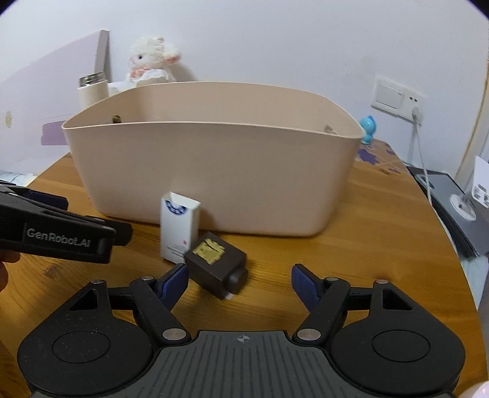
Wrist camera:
If someone assumed the beige plastic bin at <213, 171> was exactly as large as the gold character, would they underestimate or overestimate the size of the beige plastic bin at <213, 171>?
Answer:
underestimate
A robot reported the gold character as the more distant object compared with the plush lamb. Was that report accurate?
Answer:
no
If the white flask and the gold character were packed into a tray keeping their left-to-right order from the photo, which end would the gold character go in, right or left?
Answer:
right
Would it be wrong to call the gold character the smaller one compared with the beige plastic bin at <213, 171>?
Answer:
no
Told to pick the object farther left in the photo, which should the robot choose: the white flask or the gold character?
Answer:
the white flask
Moving sideways, through which edge could the plush lamb leave the frame after the shorter trip: left or right?
Answer:
left
